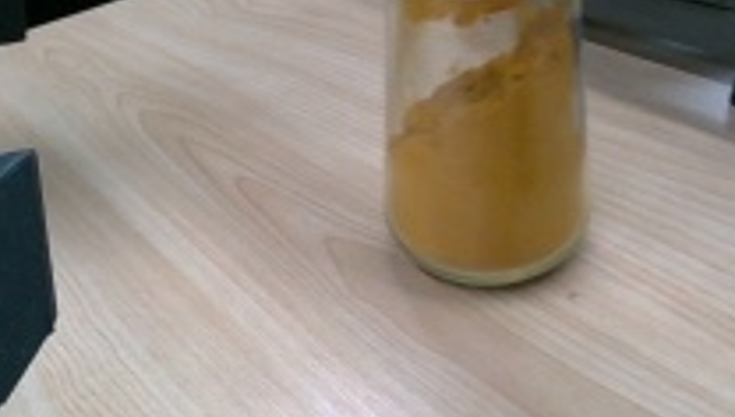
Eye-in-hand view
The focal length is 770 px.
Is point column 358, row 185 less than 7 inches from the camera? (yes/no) no
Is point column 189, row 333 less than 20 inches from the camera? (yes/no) yes
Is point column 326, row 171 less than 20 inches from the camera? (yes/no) yes
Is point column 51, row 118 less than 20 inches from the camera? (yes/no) yes
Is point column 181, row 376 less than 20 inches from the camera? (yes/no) yes
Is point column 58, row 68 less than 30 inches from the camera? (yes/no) yes
